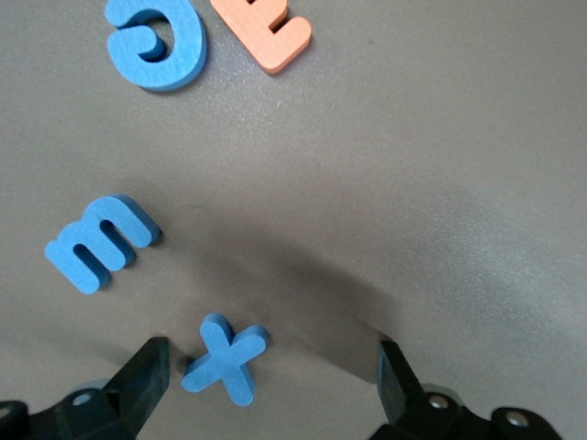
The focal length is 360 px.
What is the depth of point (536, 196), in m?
0.132
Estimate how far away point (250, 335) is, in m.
0.135
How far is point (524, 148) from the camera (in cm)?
12.8
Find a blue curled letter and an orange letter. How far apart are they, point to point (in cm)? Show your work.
Blue curled letter: pixel (135, 46), depth ≈ 11.5 cm
Orange letter: pixel (253, 20), depth ≈ 11.4 cm
Offset in the image plane ≈ 4.0 cm
Depth offset = 11.5 - 11.4 = 0.1 cm
Straight-line distance = √(offset in the image plane² + depth offset²) = √(4.0² + 0.1²) = 4.0 cm
